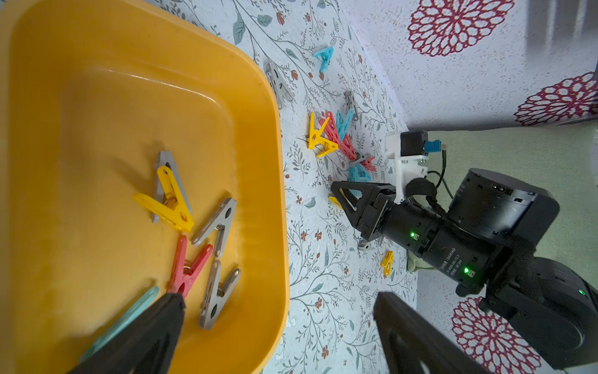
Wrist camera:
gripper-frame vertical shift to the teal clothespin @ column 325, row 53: 4.6 inches up
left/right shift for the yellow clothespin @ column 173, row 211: 3.5 inches left
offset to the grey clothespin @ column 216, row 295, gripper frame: 2.5 inches left, then 3.6 inches down, then 2.9 inches forward
